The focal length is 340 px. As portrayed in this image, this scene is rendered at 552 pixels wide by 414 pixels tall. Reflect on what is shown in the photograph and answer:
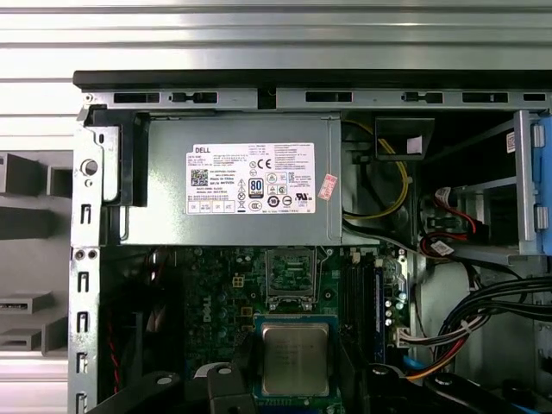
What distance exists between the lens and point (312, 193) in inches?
8.08

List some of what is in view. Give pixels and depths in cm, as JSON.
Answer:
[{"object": "power supply", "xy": [234, 181], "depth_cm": 20.6}, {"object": "cpu", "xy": [294, 356], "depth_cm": 15.0}]

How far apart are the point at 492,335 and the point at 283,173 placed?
0.310 m

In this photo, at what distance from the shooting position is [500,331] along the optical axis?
1.167 feet

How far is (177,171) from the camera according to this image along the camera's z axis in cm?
20.6

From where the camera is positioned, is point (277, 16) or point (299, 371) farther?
point (277, 16)

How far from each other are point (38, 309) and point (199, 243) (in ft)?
0.812

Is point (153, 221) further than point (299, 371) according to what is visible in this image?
Yes

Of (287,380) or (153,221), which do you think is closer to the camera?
(287,380)

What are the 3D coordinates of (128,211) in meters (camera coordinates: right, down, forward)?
(-0.089, 0.000, 0.204)

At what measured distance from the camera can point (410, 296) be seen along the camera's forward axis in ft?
1.143

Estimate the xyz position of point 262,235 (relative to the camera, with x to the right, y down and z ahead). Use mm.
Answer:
(-8, 15, 205)

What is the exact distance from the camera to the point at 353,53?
1.219ft

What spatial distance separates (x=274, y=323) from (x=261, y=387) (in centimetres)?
2.9

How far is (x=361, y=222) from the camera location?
355 millimetres

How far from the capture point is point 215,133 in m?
0.207

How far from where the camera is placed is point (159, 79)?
0.194m

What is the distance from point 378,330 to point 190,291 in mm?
187
